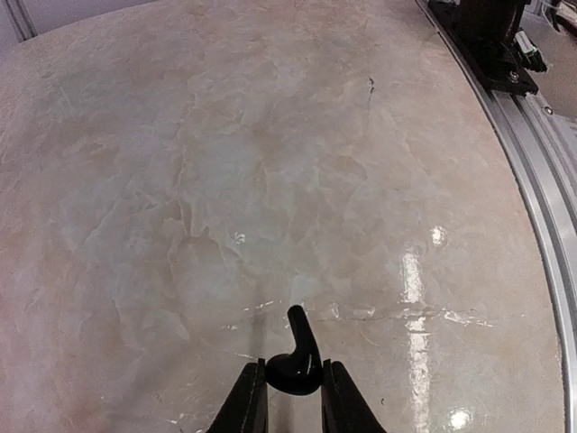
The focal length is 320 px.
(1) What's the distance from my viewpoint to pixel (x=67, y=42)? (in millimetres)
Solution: 336
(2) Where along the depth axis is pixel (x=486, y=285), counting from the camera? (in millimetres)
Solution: 146
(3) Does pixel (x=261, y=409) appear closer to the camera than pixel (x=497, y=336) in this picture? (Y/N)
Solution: Y
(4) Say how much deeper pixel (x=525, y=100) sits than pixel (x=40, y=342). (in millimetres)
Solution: 95
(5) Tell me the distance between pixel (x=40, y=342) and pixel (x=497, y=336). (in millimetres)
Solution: 251
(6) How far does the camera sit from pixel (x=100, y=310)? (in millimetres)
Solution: 146
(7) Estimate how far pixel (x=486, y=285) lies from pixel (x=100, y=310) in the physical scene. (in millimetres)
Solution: 208
